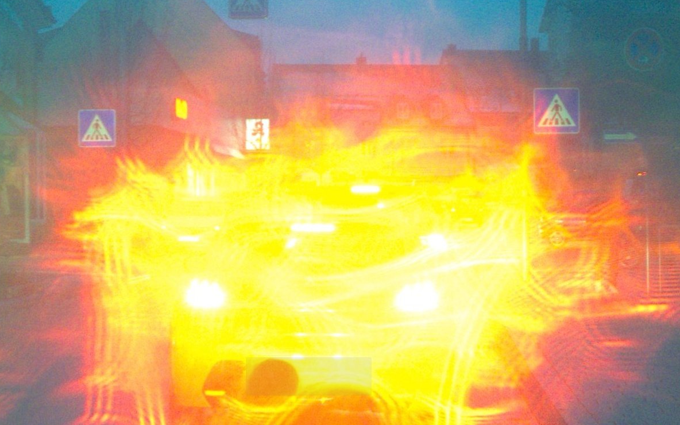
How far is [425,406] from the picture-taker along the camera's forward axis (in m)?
11.2

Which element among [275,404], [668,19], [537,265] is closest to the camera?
[275,404]

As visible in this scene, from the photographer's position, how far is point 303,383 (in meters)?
11.1

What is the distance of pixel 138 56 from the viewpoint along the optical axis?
3944 centimetres

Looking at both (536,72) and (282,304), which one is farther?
(536,72)

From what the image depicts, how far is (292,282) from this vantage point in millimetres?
11172

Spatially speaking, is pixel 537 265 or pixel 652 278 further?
pixel 537 265

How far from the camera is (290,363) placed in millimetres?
11103

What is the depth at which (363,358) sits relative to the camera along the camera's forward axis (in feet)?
36.4

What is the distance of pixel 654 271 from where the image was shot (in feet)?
90.1

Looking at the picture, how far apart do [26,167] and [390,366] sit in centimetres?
2899

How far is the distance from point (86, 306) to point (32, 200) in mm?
8391

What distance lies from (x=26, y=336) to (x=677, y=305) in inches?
641

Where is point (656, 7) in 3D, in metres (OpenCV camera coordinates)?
(4.35, -2.81, 27.33)

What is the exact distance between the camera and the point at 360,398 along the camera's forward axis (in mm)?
11061

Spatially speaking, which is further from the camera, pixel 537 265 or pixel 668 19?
pixel 537 265

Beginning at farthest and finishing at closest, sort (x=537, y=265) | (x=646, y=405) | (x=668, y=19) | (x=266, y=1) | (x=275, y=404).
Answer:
(x=266, y=1) → (x=537, y=265) → (x=668, y=19) → (x=646, y=405) → (x=275, y=404)

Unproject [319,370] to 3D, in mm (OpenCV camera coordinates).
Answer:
(-119, 883, 11058)

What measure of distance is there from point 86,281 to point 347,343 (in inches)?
1136

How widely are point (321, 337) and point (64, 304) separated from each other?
28614mm

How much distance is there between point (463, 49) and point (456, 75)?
0.43 metres

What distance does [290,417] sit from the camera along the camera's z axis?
11059 millimetres

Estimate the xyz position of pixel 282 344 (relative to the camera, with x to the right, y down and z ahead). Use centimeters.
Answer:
(-33, 74, 1113)
